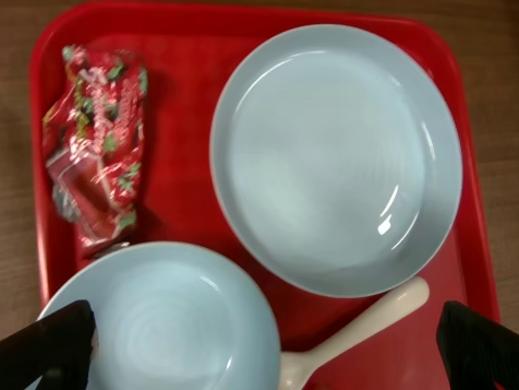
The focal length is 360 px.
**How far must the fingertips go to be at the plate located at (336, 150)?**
Looks like 0.180 metres.

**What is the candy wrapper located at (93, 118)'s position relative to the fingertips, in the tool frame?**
0.101 metres to the left, 0.022 metres up and 0.129 metres forward, gripper frame.

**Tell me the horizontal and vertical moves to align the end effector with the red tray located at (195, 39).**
Move 0.049 metres to the left and 0.061 metres up.

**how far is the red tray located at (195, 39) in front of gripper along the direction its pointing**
About 0.187 metres, forward only.

